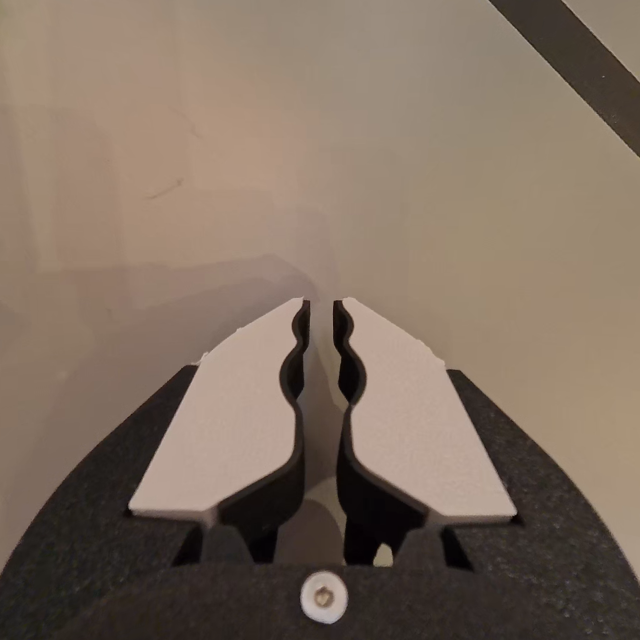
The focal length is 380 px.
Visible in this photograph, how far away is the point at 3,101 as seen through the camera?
14.7 centimetres

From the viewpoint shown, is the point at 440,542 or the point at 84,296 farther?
the point at 84,296

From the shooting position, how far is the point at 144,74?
6.44 inches

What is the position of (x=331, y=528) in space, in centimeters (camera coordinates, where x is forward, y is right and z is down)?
(13.7, 0.4, 7.7)

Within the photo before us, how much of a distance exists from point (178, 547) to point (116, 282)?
110 mm

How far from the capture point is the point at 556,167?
0.21 metres

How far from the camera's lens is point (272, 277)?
0.509 feet

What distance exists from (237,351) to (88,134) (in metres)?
0.12

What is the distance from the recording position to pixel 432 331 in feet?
0.55

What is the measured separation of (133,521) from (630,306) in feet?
0.77

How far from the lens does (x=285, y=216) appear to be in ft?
0.54

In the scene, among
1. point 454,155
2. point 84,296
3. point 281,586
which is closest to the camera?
point 281,586

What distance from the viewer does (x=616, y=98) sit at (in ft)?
0.75

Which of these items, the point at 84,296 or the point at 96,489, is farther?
the point at 84,296

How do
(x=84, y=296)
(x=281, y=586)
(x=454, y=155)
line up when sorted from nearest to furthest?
(x=281, y=586)
(x=84, y=296)
(x=454, y=155)

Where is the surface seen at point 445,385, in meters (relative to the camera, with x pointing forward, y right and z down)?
(0.089, 0.029, 0.016)

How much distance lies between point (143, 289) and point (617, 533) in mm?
222

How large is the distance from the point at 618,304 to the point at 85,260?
24.3cm

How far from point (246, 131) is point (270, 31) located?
56mm

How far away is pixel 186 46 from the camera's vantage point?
0.562ft

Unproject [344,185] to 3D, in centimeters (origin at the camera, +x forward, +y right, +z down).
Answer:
(17.3, 1.1, -6.0)

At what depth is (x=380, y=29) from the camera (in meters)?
0.20
